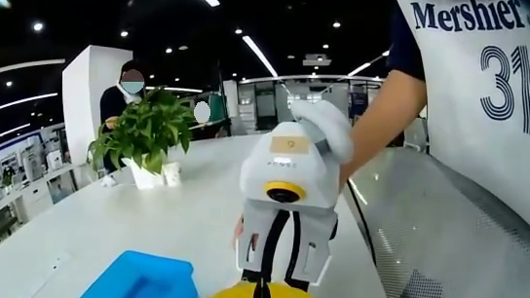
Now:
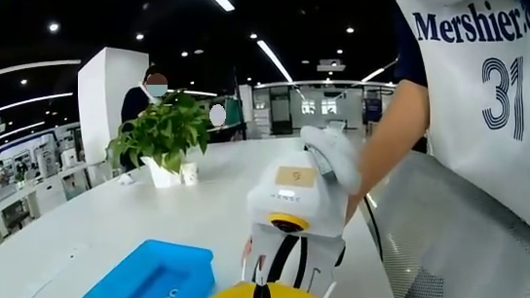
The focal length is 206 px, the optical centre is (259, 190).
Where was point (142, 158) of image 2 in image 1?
[123, 159]
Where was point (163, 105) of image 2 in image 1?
[143, 103]
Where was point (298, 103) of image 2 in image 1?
[284, 98]
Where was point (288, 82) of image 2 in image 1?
[274, 77]
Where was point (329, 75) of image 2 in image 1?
[315, 70]
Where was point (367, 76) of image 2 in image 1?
[353, 70]
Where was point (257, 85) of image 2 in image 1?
[242, 80]
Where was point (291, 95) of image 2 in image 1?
[277, 90]
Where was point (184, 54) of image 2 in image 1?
[168, 50]
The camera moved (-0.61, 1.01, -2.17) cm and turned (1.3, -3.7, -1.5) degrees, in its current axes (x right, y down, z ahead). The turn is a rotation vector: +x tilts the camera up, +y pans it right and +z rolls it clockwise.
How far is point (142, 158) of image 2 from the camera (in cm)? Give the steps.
Match in image 1: (123, 159)
Lens distortion: too large to triangulate
Depth ≈ 66.3 cm
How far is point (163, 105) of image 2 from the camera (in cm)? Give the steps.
Match in image 1: (143, 103)
Lens distortion: too large to triangulate
Depth ≈ 62.4 cm
